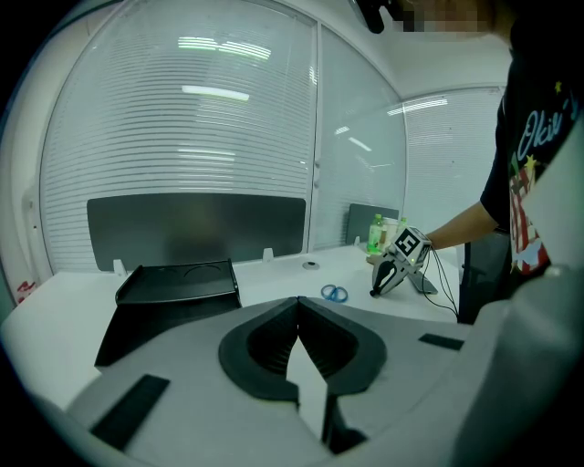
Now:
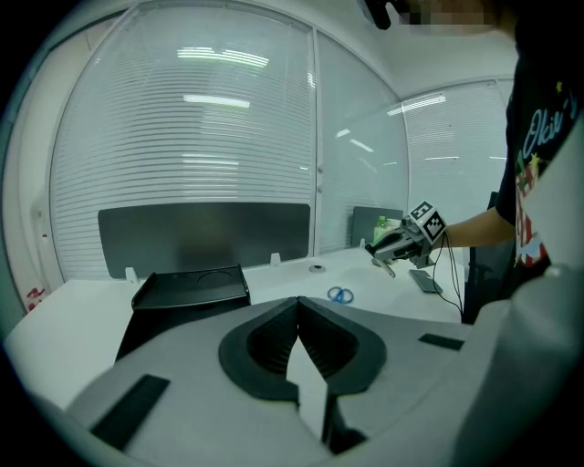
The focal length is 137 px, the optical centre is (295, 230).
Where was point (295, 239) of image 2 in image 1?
[289, 235]
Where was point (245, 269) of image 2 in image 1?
[235, 264]
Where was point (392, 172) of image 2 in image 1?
[390, 172]
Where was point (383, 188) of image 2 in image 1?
[380, 187]
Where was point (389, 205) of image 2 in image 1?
[385, 204]
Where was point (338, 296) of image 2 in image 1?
[331, 295]
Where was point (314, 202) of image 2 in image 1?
[310, 197]
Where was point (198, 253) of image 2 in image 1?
[189, 246]
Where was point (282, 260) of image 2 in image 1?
[275, 255]
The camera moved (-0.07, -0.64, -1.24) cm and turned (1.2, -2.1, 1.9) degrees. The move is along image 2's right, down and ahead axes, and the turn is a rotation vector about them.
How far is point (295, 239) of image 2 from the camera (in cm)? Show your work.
Same point in image 1: (289, 235)
Lens distortion: small
Corrected for the turn = (289, 235) rotated by (-1.2, 2.1, -1.9) degrees = (294, 238)
Shift in x = 294 - 295 = -1 px, too small to triangulate
Depth by eye ~ 57.3 cm
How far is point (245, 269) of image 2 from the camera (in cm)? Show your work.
Same point in image 1: (235, 264)
Lens distortion: small
Corrected for the turn = (235, 264) rotated by (-1.2, 2.1, -1.9) degrees = (242, 268)
Shift in x = 242 - 245 = -3 px, too small to triangulate
Depth by eye ~ 49.0 cm
